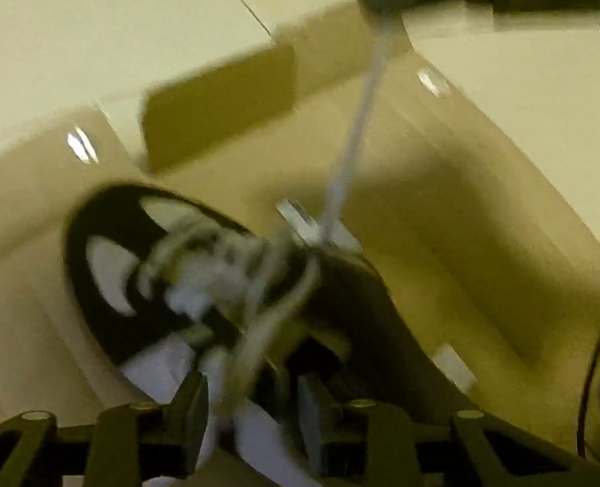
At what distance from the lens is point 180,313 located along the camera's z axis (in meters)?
0.203

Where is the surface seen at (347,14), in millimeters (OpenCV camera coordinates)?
(42, -189, 376)

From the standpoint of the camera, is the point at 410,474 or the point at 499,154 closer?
the point at 410,474

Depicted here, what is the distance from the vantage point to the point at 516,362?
1.000 ft

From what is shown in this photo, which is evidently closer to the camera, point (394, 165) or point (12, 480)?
point (12, 480)

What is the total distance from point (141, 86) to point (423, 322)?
272 mm

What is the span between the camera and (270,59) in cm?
32.5

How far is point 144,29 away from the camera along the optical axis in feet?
1.307

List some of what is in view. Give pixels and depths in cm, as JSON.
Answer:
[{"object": "floor", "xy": [0, 7], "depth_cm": 39.0}, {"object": "shoe", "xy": [132, 287], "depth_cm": 21.4}, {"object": "flattened cardboard", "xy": [497, 220], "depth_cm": 35.9}]

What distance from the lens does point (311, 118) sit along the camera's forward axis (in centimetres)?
36.9

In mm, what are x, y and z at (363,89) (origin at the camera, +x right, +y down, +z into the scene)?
(55, -129, 397)

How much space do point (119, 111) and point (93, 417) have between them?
0.737ft

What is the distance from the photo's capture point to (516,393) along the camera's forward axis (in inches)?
11.55

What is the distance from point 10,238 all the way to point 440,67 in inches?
15.72

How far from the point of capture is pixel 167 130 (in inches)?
11.91

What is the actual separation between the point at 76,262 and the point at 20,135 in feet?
0.518

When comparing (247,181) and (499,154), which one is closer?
(247,181)

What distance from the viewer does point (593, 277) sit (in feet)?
1.165
